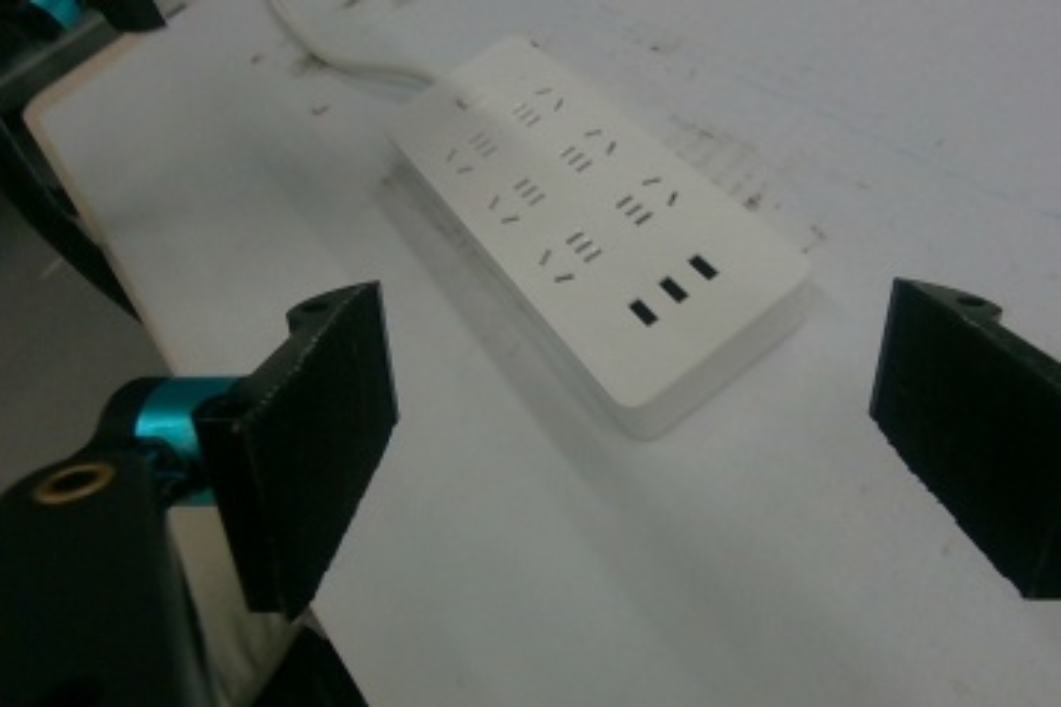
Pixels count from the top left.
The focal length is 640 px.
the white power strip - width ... 8.5 cm.
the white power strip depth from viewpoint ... 23.8 cm.
